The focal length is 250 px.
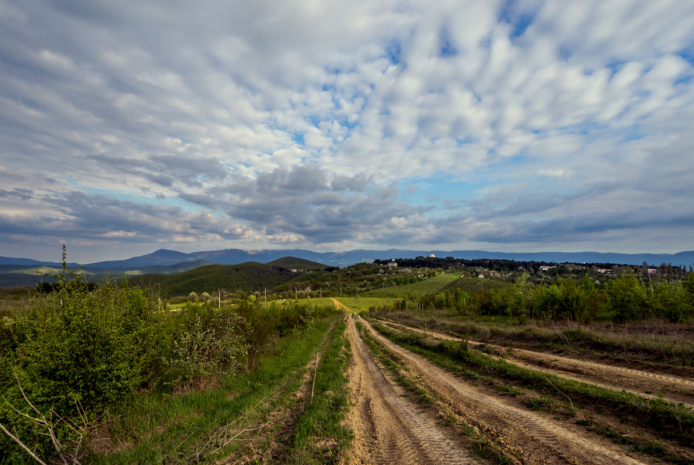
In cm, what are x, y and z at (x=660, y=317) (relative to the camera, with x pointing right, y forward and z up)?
(2828, 2284, -768)

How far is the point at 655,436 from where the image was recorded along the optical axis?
5637 millimetres

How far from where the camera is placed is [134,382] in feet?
22.0

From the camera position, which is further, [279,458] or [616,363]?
[616,363]

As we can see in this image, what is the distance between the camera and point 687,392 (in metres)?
7.71

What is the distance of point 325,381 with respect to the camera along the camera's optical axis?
37.1ft

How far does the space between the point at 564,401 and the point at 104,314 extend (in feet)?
43.0

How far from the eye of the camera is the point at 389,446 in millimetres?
6141

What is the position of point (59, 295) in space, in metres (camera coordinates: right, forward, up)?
(-7.89, 6.95, -1.73)

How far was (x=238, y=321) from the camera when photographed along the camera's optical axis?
1417 cm

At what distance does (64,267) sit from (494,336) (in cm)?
2588

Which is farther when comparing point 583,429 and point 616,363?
point 616,363

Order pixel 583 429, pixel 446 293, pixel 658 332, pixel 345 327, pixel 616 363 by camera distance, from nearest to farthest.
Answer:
pixel 583 429 → pixel 616 363 → pixel 658 332 → pixel 345 327 → pixel 446 293

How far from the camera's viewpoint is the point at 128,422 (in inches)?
265

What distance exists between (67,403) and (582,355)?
67.2 feet

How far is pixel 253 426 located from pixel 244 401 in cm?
172

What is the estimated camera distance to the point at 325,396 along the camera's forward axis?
925cm

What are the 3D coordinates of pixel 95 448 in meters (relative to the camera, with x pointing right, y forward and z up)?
(-5.57, 5.61, -4.78)

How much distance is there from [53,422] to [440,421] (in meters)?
9.15

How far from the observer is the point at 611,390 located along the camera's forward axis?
7934 mm

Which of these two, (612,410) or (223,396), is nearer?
(612,410)

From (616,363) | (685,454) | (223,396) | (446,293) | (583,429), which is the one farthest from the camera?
(446,293)

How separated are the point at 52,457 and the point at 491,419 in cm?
985
